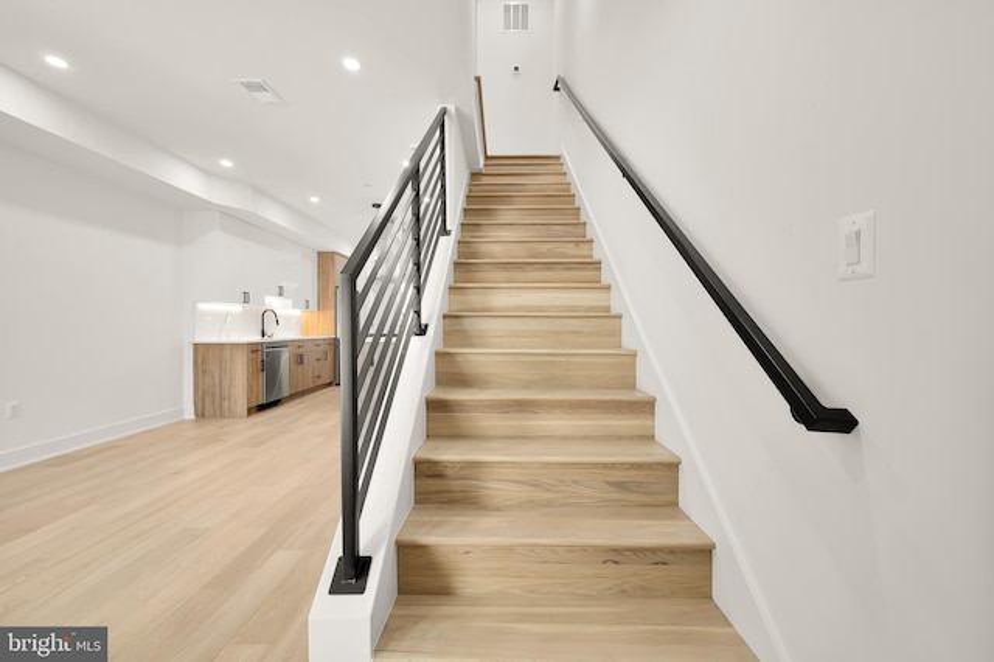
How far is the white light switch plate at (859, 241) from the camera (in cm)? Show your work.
Edges: (858, 213), (857, 279)
Real span ≈ 12.6 cm
Apparent span = sqrt((858 - 857)^2 + (279 - 213)^2) = 66 px
Focal length ≈ 470 px
Depth = focal length * real span / apparent span = 470 * 12.6 / 66 = 89.7 cm
